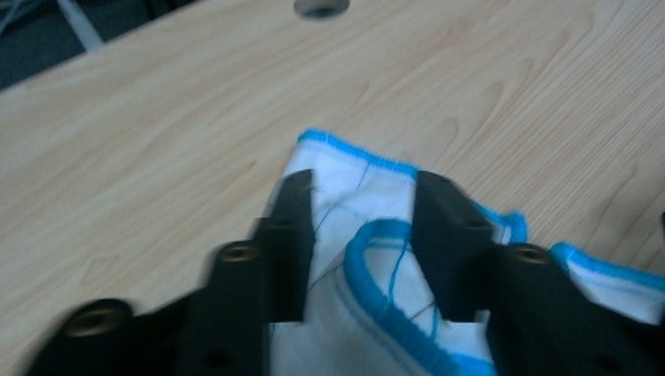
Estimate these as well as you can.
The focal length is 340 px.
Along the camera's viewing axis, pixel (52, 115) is 24.7 centimeters out.
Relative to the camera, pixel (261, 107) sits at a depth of 23.8 centimeters.
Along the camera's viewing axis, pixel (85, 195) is 20.8 centimeters out.
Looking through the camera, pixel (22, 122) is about 24.4 centimeters away.
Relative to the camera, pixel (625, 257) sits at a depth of 16.9 centimeters.
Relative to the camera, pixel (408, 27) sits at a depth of 27.5 centimeters.
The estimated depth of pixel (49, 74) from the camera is 27.1 centimeters.
